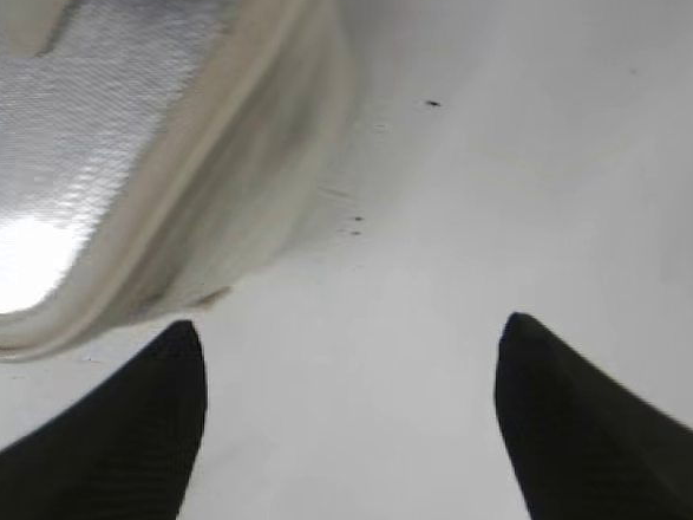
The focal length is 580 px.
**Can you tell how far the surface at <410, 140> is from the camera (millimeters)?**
It's about 263 millimeters away.

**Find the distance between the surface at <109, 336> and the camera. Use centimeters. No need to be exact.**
It's 29 centimeters away.

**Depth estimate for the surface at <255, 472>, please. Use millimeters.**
It's about 284 millimeters away.

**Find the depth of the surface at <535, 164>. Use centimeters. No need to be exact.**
Approximately 26 centimeters.

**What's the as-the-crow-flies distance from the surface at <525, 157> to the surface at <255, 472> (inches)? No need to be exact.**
8 inches

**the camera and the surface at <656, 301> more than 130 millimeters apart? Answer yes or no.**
yes

